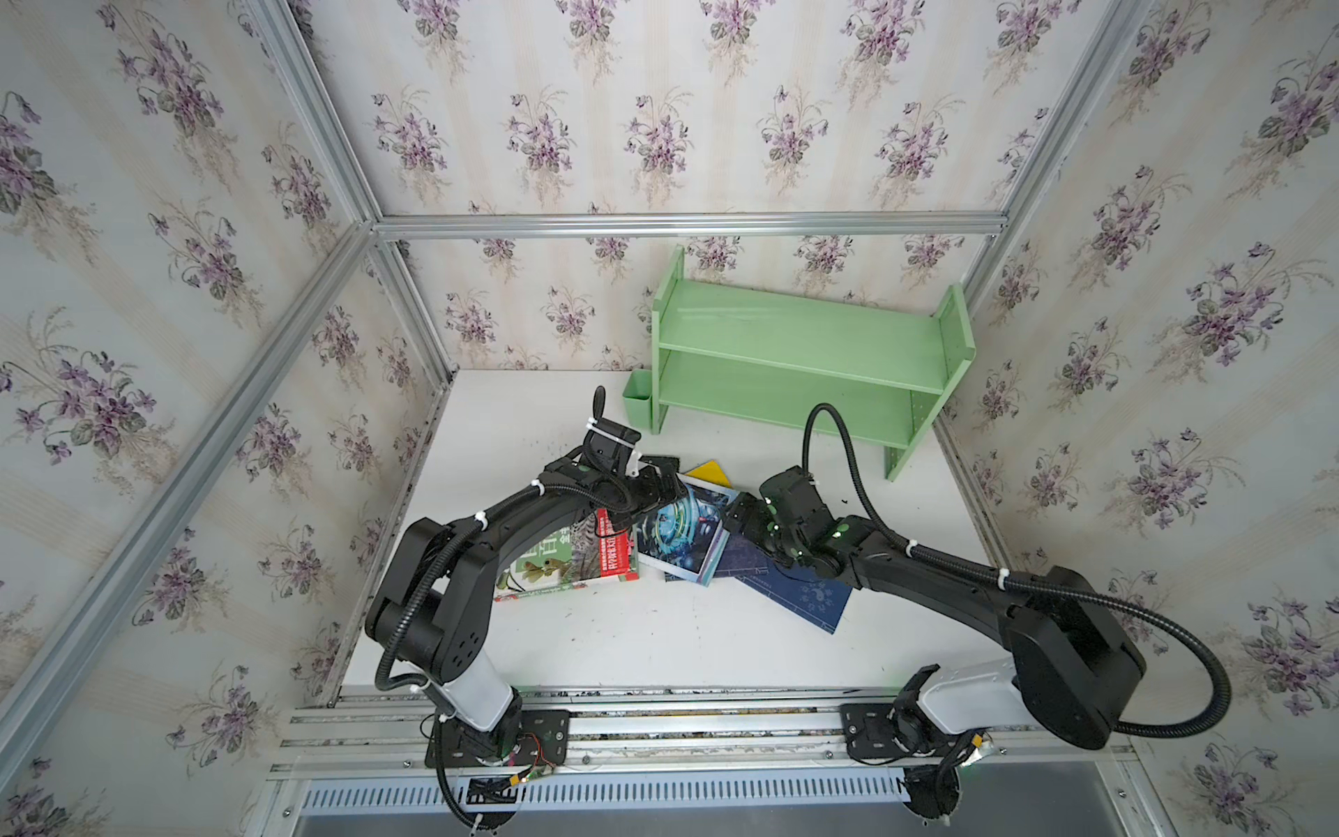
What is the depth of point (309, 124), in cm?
80.6
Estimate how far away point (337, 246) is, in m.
0.877
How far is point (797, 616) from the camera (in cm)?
86.6
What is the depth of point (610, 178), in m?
0.973
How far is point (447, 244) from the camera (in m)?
1.070
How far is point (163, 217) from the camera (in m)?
0.586
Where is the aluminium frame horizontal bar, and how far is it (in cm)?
(588, 225), 101.8 cm
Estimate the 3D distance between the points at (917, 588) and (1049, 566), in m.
0.573
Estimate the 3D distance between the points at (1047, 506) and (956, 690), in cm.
51.1
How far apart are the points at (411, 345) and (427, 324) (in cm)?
5.9
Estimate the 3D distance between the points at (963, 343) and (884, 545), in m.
0.389
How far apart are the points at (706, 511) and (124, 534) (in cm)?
74.8
